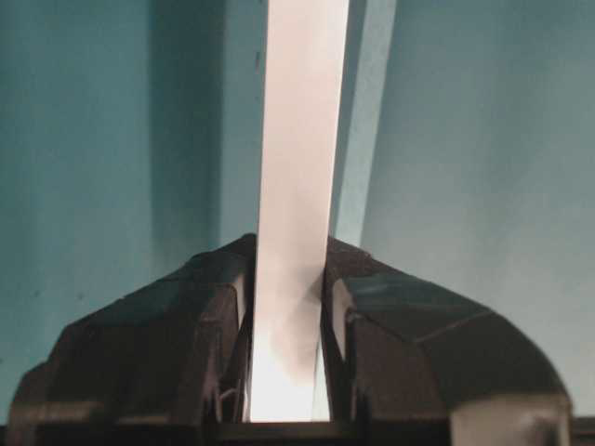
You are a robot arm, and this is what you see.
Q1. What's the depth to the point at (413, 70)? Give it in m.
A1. roughly 0.253 m

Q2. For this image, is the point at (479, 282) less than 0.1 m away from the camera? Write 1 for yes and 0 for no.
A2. 0

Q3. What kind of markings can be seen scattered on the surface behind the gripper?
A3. Small specks

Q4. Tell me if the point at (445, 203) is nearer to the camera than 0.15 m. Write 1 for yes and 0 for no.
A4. 0

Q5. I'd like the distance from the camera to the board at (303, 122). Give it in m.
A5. roughly 0.118 m

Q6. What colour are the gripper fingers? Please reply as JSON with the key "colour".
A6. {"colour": "black"}

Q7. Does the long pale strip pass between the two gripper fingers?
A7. Yes, it does.

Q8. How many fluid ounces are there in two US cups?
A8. Two US cups hold 16 US fluid ounces.

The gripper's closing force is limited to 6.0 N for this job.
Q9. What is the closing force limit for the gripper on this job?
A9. 6.0 N

